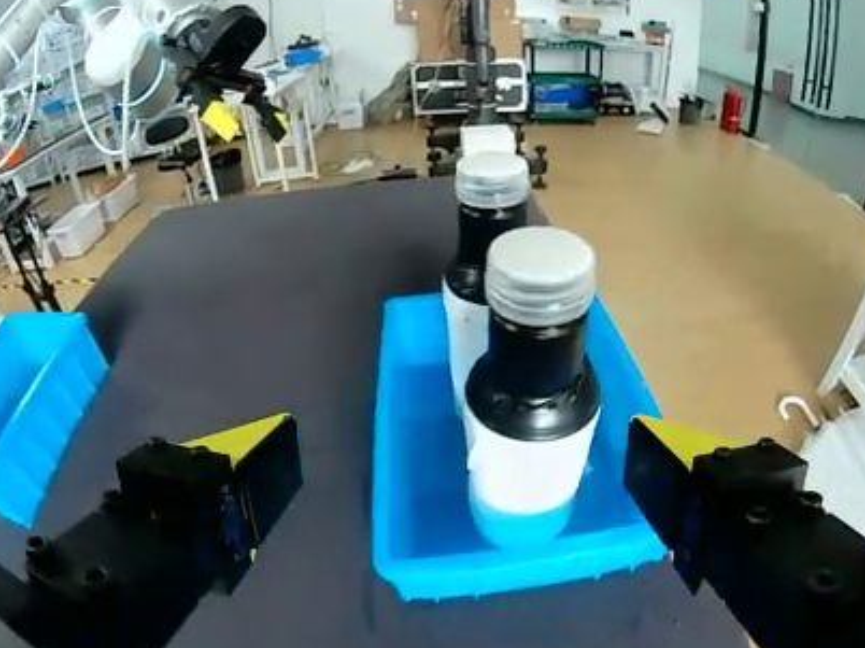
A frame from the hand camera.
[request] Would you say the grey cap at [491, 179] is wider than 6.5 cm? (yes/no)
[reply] no
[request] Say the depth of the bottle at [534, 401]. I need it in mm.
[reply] 164 mm
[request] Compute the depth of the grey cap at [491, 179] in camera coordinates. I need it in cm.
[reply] 23.6 cm
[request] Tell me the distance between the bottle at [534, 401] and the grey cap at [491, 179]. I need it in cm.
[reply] 12.0 cm
